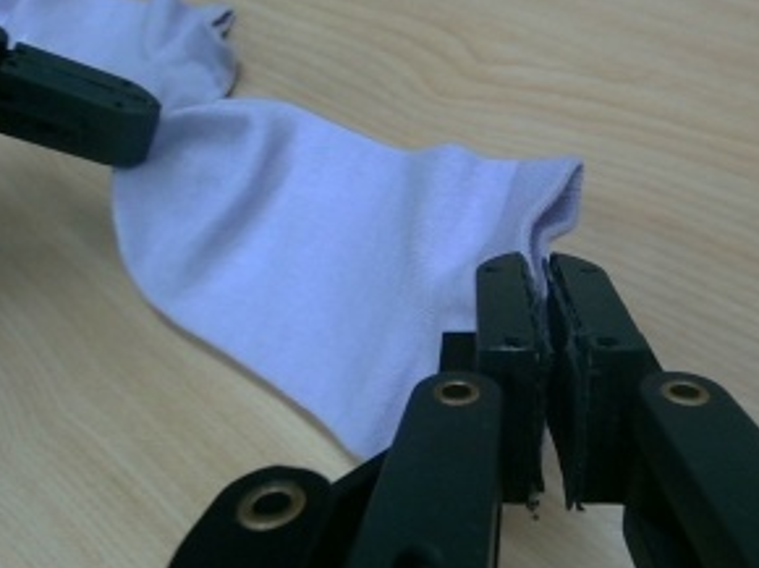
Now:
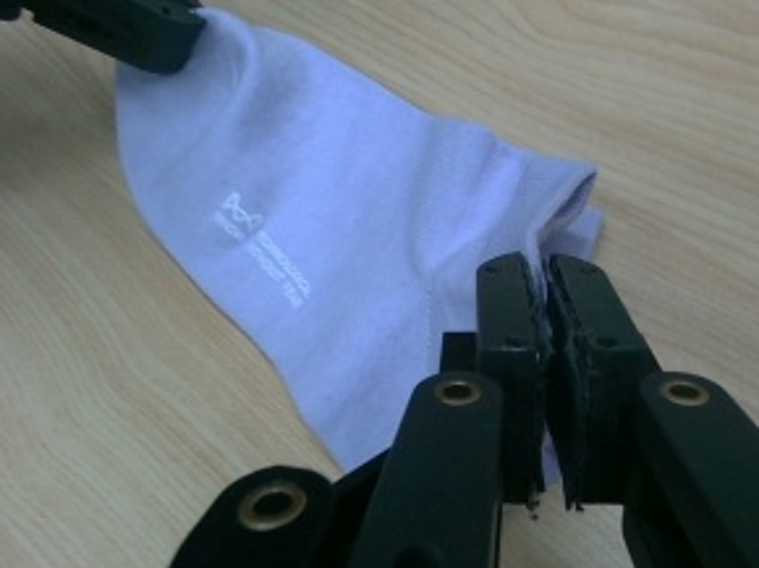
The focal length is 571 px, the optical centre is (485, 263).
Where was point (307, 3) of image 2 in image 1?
[238, 82]
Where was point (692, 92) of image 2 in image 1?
[565, 136]
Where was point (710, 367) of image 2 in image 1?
hidden
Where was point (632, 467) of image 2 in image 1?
on the gripper
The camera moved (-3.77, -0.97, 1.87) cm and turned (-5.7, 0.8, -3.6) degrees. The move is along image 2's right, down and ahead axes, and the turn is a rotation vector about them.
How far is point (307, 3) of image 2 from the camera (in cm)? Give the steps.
Same point in image 1: (238, 82)
Lens distortion: small
Corrected for the turn = (238, 82) rotated by (5.7, -0.8, 3.6) degrees = (233, -1)
Disparity in x = 233 - 307 = -74 px
Pixels from centre = 233 - 485 = -252 px
Depth = (focal length * move right - pixels from centre * move ahead) / disparity = (571 * (-3.77) - (-252) * 1.87) / (-74) = (-2152.67 - (-471.24)) / (-74) = -1681.43 / (-74) = 22.7 cm
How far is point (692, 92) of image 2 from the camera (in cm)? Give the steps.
Same point in image 1: (565, 136)
Lens distortion: small
Corrected for the turn = (565, 136) rotated by (5.7, -0.8, 3.6) degrees = (569, 80)
Disparity in x = 569 - 692 = -123 px
Pixels from centre = 569 - 485 = 84 px
Depth = (focal length * move right - pixels from centre * move ahead) / disparity = (571 * (-3.77) - 84 * 1.87) / (-123) = (-2152.67 - 157.08) / (-123) = -2309.75 / (-123) = 18.8 cm
